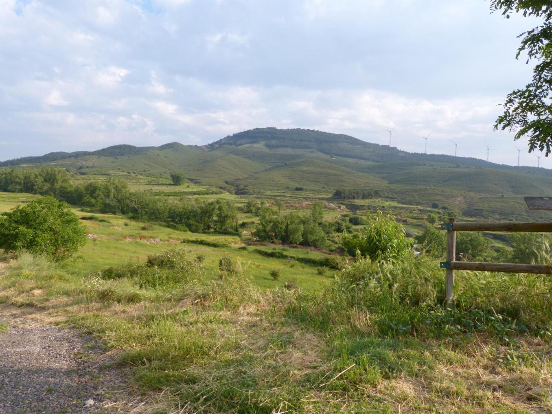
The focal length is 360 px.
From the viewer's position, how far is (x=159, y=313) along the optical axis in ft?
21.0

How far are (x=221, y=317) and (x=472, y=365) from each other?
3796 millimetres

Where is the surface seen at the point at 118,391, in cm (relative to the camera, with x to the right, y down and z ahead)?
(-169, 198, 387)

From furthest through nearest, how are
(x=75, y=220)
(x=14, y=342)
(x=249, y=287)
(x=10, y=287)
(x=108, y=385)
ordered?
(x=75, y=220), (x=10, y=287), (x=249, y=287), (x=14, y=342), (x=108, y=385)

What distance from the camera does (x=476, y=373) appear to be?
3.96m

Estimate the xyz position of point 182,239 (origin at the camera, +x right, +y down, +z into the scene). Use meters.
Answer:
(-17.60, 6.10, 67.81)

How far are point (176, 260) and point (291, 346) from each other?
26.1 m

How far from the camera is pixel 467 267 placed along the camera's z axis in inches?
216

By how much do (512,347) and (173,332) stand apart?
14.7 ft

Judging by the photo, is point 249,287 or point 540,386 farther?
point 249,287

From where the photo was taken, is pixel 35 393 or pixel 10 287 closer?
pixel 35 393

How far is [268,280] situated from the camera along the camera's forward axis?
42094mm

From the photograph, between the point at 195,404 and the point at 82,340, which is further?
the point at 82,340

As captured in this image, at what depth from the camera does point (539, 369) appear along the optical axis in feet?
13.0

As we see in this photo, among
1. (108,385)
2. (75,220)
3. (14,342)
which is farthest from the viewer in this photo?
(75,220)

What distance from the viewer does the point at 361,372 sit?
3912mm

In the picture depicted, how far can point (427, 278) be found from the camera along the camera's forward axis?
6172 millimetres

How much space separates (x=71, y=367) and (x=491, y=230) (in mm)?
6182

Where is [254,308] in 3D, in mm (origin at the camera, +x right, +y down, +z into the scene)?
(-398, 1898, 6719)

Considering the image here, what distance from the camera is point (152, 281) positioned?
16.0 m

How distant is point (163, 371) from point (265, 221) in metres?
75.6

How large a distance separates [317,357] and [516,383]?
6.88 feet

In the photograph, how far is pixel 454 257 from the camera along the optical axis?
18.6 ft
